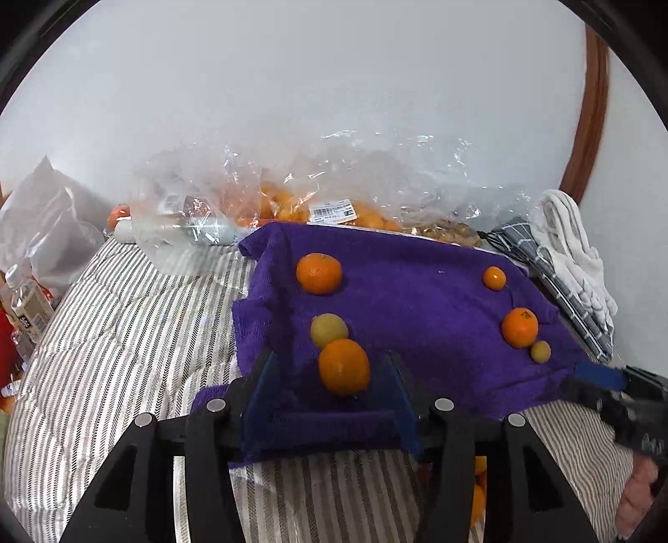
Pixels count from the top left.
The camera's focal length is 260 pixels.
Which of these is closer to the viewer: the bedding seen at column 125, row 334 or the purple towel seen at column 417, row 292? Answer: the bedding
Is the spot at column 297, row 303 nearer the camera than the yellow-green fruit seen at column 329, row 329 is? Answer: no
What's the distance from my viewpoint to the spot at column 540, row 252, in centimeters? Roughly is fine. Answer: around 32 centimeters
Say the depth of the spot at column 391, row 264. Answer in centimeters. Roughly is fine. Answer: around 28 centimeters
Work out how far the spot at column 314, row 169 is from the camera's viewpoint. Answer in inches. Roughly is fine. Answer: around 13 inches
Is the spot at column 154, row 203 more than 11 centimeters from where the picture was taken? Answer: yes
